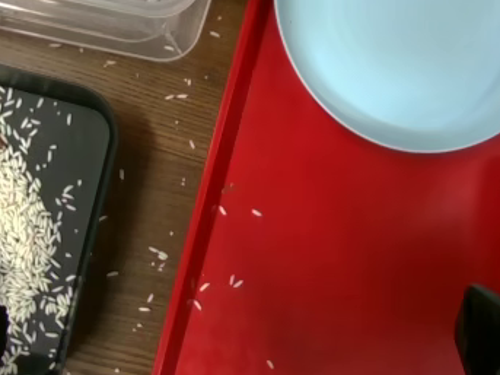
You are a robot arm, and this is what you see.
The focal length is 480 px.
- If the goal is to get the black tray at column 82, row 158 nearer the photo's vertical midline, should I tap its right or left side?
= left
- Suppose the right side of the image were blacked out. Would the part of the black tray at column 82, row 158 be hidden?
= no
